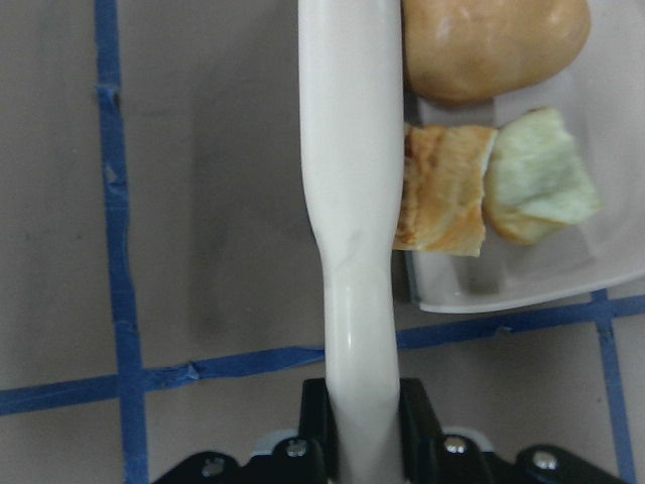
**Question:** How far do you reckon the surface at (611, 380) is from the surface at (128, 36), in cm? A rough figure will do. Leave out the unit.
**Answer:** 30

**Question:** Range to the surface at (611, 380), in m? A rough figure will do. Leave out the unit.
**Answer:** 0.25

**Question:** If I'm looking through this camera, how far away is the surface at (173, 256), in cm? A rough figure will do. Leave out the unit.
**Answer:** 21

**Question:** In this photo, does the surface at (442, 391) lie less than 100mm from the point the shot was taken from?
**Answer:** No.

